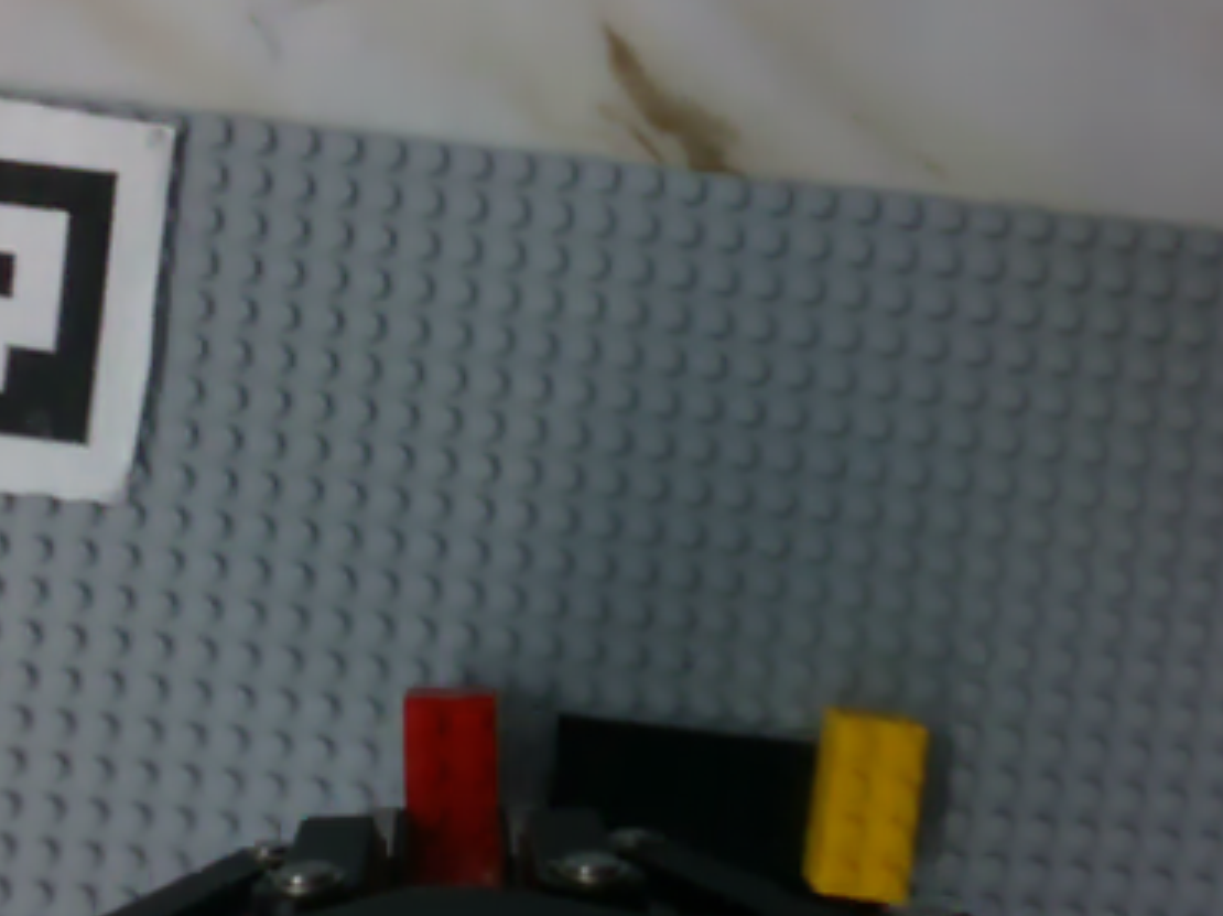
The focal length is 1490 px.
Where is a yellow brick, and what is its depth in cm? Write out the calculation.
Position in the image: (874, 749)
Opposite edges: (814, 800), (916, 813)
Span in pixels = sqrt((916 - 814)^2 + (813 - 800)^2) = 103 px
Real span ≈ 1.8 cm
Distance from the camera = focal length * real span / span in pixels = 1490 * 1.8 / 103 = 26.0 cm
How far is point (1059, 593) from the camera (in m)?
0.279
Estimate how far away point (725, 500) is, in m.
0.278
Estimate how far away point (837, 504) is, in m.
0.278
